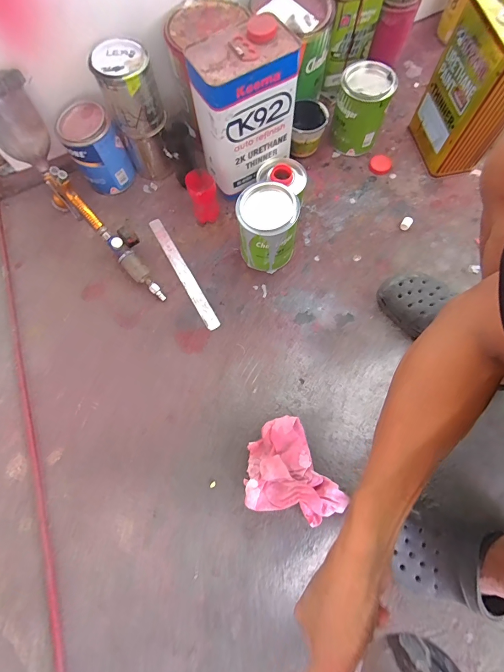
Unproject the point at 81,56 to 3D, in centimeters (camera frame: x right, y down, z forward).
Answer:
(-32.4, -53.0, 61.5)

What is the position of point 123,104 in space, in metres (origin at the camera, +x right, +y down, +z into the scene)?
(-0.233, -0.419, 0.586)

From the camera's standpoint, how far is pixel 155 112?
623 millimetres

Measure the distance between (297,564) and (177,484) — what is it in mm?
230

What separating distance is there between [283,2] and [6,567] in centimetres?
112.9

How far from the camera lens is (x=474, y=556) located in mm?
436

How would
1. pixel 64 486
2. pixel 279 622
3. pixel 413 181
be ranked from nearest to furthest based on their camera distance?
pixel 279 622 < pixel 64 486 < pixel 413 181

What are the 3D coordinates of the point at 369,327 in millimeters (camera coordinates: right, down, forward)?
(225, -16, 620)

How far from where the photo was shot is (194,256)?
0.680m

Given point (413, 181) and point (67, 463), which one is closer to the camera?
point (67, 463)

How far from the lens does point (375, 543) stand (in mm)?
275

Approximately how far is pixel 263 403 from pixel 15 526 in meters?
0.455

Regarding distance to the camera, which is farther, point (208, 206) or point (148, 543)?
point (208, 206)

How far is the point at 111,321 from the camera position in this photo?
0.638 meters

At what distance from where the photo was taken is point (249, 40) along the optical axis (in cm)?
51.4

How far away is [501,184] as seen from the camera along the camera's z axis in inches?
10.23

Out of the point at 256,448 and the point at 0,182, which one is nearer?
the point at 256,448

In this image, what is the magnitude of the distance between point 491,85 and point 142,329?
2.407 ft

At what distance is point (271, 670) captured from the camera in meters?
0.479

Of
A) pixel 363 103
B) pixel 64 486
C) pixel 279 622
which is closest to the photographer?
pixel 279 622

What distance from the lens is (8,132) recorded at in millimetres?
574

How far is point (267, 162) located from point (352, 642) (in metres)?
0.727

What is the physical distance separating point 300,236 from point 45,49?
0.572 m
